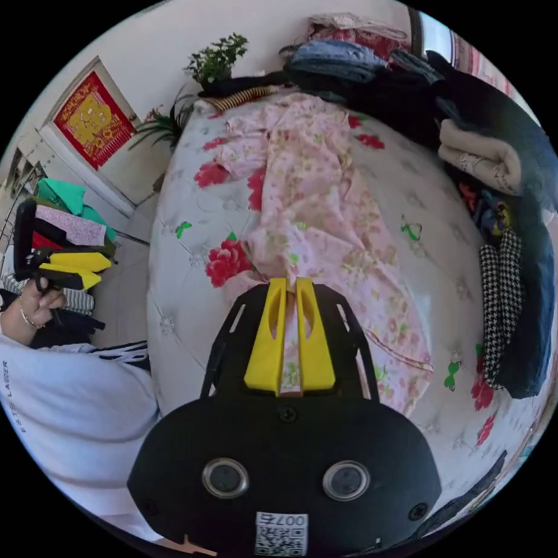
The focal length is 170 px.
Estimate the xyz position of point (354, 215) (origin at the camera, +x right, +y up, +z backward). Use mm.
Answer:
(127, 108, -258)

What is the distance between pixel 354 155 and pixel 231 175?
300mm

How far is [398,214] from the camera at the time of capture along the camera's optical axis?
0.847 ft

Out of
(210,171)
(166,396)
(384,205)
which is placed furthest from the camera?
(210,171)

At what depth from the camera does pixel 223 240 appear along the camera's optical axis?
0.278 m

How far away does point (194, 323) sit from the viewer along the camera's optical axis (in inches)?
9.50

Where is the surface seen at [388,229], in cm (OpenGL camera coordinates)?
(19.0, 8.7, -25.1)

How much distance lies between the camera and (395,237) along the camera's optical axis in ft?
0.805

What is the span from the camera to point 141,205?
1.657m

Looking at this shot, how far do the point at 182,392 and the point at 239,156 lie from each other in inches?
20.09

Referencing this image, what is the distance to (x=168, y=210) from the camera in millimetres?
330

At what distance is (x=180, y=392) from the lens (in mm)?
210

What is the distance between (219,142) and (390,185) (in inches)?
19.75

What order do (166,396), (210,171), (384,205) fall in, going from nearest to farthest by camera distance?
1. (166,396)
2. (384,205)
3. (210,171)

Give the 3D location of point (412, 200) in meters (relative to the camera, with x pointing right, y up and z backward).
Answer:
(0.279, 0.166, -0.266)

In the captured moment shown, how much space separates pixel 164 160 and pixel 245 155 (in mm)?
1632

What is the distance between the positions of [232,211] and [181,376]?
30.0 cm

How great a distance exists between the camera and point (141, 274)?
1.309 m

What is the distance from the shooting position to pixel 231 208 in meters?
0.300

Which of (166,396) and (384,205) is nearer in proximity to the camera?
(166,396)

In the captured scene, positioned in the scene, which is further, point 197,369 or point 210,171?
point 210,171

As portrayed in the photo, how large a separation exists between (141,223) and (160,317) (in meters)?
2.027

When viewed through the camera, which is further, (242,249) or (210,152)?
(210,152)
